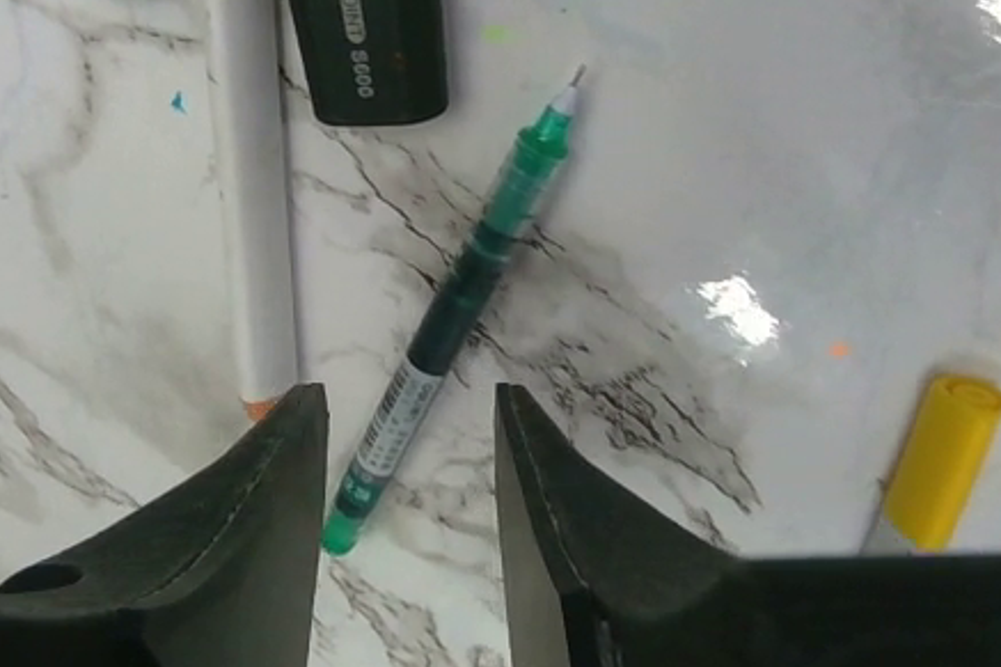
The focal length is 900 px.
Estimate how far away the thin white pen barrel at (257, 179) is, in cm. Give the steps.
Physical span ≈ 1.2 cm
Endpoints: (222, 182), (288, 178)
Span in pixels = √((288 − 222)² + (182 − 178)²) = 66 px
Depth = focal length × physical span / span in pixels = 900 × 1.2 / 66 = 16.4 cm
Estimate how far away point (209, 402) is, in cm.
20.5
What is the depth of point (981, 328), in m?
0.151
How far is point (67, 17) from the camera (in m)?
0.169
